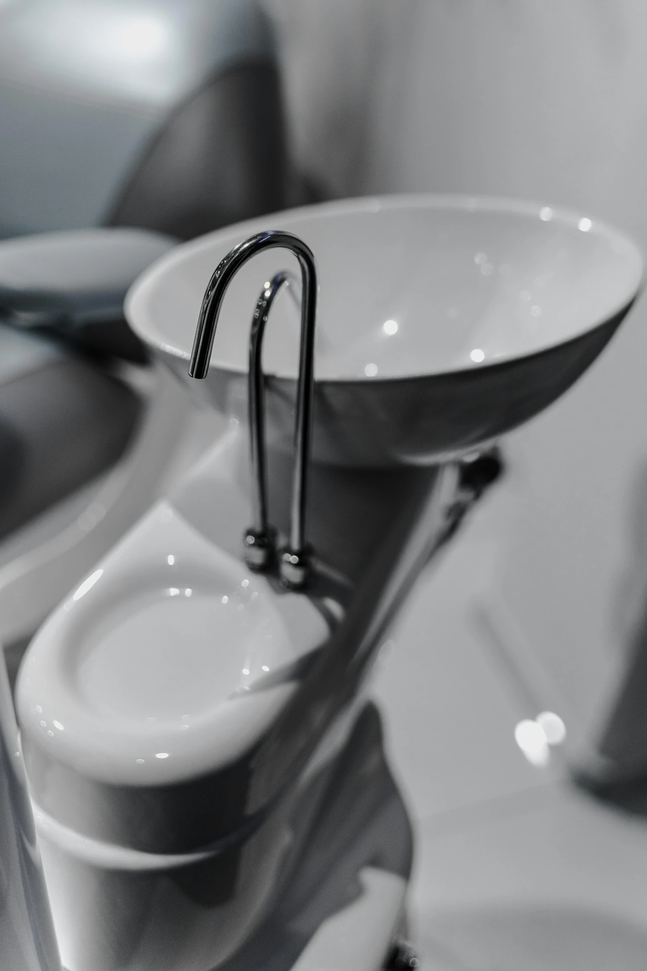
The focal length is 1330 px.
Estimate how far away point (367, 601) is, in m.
0.66
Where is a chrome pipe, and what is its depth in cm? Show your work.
Position in the image: (306, 379)
Opposite edges: (253, 236), (306, 582)
Apparent size = √((306 - 253)² + (582 - 236)²) = 350 px
Actual size ≈ 15.0 cm
Depth = focal length × actual size / apparent size = 1330 × 15.0 / 350 = 57.0 cm
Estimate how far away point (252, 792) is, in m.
0.59
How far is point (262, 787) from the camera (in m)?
0.60
